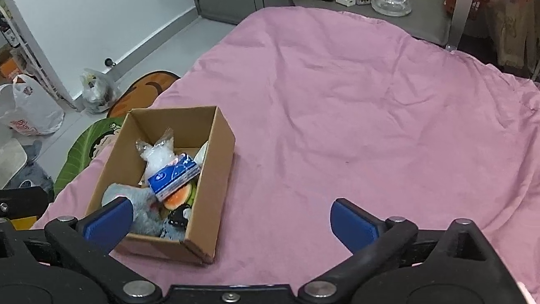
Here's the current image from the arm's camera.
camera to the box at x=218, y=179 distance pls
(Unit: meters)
About 0.392 meters.
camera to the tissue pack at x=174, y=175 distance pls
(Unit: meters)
About 0.406 meters.
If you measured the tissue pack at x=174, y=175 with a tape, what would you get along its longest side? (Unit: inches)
Around 2.7 inches, longest side.
